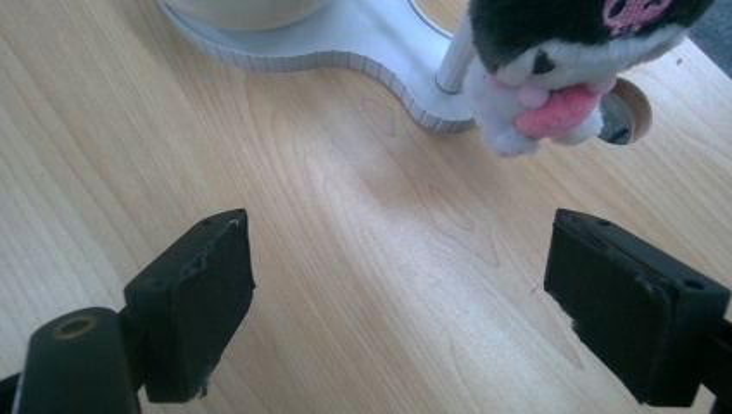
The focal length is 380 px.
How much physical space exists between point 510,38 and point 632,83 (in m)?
0.193

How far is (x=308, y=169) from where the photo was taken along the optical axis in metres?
0.225

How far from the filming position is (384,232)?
0.219 meters

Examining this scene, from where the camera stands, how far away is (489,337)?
0.210 meters

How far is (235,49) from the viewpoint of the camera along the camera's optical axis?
0.746 feet

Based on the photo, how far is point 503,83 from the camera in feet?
0.445

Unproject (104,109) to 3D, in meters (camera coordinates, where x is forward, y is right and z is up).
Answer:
(0.226, -0.158, 0.059)

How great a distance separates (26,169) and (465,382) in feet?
0.906

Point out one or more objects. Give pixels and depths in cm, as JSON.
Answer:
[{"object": "plush toy", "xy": [553, 69], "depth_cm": 12.1}]

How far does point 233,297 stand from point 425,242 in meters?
0.149

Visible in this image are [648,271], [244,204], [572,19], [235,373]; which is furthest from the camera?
[244,204]

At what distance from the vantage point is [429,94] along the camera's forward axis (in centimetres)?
22.9

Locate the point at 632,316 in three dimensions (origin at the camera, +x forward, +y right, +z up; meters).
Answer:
(0.069, 0.050, -0.020)

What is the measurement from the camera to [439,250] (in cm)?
21.9

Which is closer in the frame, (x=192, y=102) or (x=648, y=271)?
(x=648, y=271)

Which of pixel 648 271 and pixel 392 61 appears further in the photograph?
pixel 392 61

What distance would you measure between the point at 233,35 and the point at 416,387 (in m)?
0.232

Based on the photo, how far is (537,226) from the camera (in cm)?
22.6
